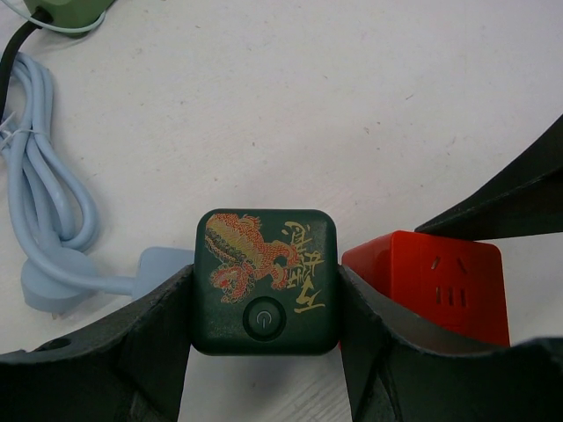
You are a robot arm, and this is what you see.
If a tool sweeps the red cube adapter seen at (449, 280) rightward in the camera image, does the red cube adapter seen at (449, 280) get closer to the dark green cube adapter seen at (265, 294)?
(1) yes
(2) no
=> 2
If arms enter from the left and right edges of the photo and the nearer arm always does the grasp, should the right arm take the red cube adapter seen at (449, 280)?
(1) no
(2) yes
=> 2
